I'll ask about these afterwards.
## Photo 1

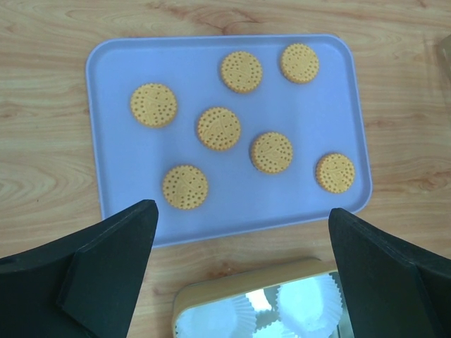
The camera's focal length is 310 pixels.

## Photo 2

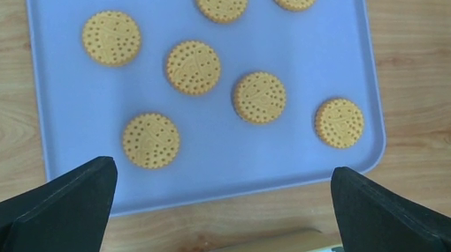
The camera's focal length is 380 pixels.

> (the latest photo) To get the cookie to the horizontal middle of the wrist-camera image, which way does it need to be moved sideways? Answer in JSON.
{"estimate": "right"}
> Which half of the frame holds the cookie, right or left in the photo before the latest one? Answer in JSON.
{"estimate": "left"}
